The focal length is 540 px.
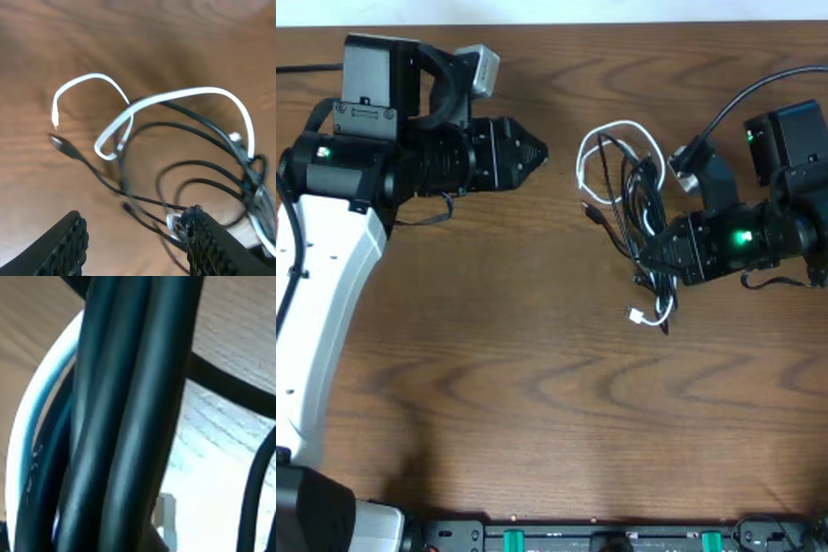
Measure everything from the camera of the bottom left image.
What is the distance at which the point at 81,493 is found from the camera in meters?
0.070

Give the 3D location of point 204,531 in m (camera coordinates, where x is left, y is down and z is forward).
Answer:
(-0.035, 0.064, 0.310)

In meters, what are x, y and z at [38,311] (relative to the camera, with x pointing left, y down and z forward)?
(0.066, -0.068, 0.349)

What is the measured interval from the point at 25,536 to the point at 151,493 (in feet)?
0.064

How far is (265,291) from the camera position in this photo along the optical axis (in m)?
0.277

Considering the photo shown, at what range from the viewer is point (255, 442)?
29.0 cm

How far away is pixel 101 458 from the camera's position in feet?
0.226

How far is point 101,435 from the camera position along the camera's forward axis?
69 mm

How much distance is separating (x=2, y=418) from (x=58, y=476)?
31.1 cm

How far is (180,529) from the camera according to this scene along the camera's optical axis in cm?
31.6

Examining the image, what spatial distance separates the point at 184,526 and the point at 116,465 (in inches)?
10.09

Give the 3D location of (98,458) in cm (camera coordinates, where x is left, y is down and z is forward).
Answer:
(0.5, 0.6, 6.9)

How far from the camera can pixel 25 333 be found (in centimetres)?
35.7

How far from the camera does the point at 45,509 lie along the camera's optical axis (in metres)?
0.075

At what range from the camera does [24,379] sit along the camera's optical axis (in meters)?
0.362
